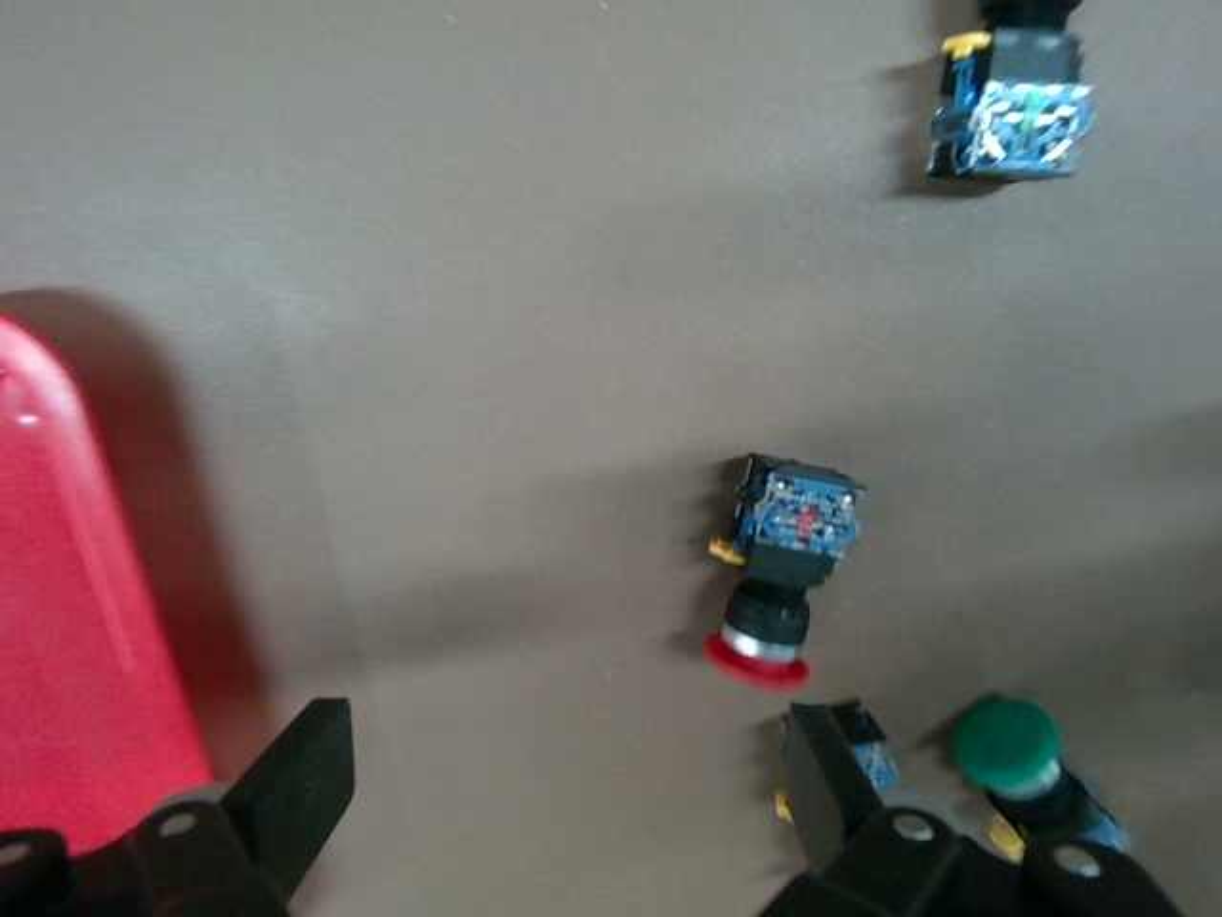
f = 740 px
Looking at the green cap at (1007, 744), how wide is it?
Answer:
38 mm
